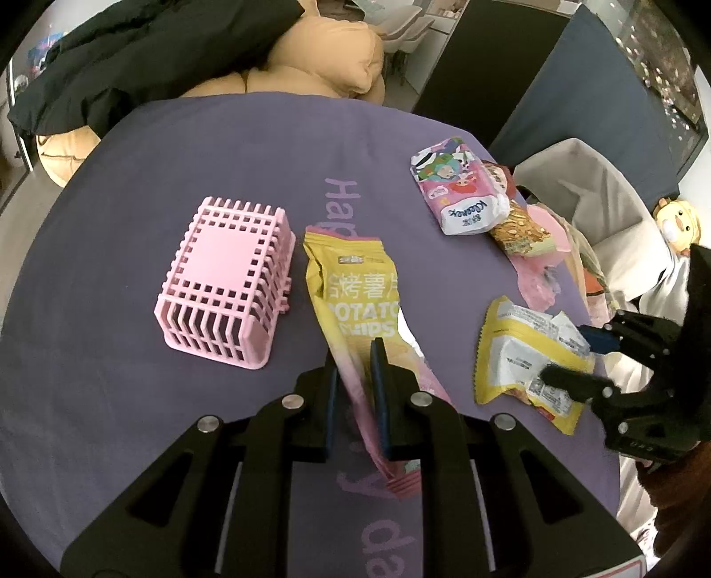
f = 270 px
Input: What's the distance from my viewpoint to the tan sofa at (329, 53), in millimeters?
Output: 348
Input: Depth check: which is nearer the camera, the spot at (535, 286) or the pink basket at (226, 279)?
Output: pink basket at (226, 279)
Input: For the log: distance between the spot at (535, 286) and the pink basket at (226, 279), in millimeters?
Output: 236
Input: how far away is the spot at (298, 64) from the camera in this shot
Answer in millimeters.
Output: 392
Input: I need to know: is the spot at (234, 249) over 52 mm from the camera?
Output: yes
Input: What is the depth value of the spot at (391, 251), in millimeters?
Output: 182
Input: How far is it from the spot at (234, 249) over to the tan sofa at (329, 53), in millimeters?
Output: 452
Input: Give the 3D distance separating the spot at (298, 64) and the spot at (338, 281). Answer in millimeters.
Output: 508
